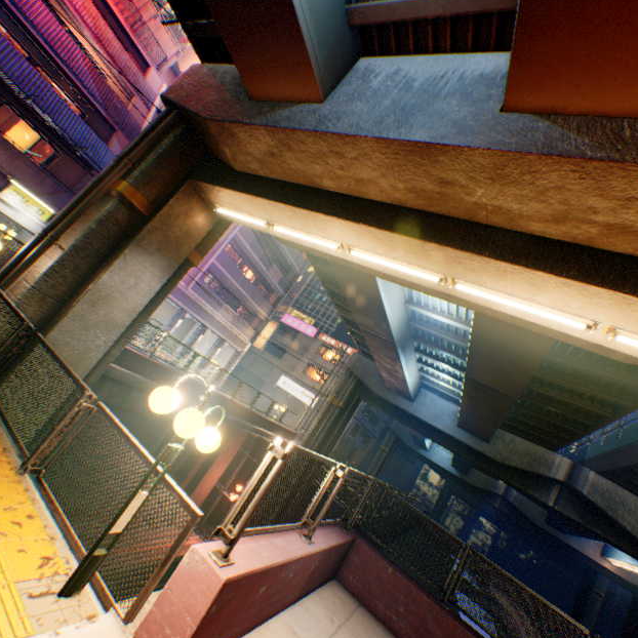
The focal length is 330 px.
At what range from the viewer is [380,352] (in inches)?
734

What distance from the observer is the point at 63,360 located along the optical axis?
522 centimetres

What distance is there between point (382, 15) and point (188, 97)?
5.44 metres

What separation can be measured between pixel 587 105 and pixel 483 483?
159 ft

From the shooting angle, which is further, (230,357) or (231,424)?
(230,357)

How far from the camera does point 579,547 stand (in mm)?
36605

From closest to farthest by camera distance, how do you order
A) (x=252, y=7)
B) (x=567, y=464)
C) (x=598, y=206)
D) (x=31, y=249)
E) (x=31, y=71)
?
(x=598, y=206)
(x=252, y=7)
(x=31, y=249)
(x=31, y=71)
(x=567, y=464)

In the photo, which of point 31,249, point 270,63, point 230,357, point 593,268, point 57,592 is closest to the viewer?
point 57,592

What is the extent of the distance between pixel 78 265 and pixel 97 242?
2.45ft

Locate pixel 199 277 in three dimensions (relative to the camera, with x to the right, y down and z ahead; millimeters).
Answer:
(-9643, -3342, 26500)

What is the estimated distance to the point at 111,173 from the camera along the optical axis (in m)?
8.98

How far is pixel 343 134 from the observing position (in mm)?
5742

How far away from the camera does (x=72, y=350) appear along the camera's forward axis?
8.65 m

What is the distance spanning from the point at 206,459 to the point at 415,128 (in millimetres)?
18801

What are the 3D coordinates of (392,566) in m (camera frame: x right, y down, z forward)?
(1.57, 5.31, 6.98)

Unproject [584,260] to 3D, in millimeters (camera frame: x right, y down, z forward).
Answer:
(3871, -860, 4803)

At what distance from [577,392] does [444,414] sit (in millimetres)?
10617

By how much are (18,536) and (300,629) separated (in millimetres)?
3877

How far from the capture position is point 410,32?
598 cm

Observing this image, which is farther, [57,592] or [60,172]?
[60,172]

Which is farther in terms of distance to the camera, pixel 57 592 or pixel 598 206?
pixel 598 206

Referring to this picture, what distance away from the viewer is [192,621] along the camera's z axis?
2.93 m

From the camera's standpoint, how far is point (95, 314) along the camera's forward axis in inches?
346
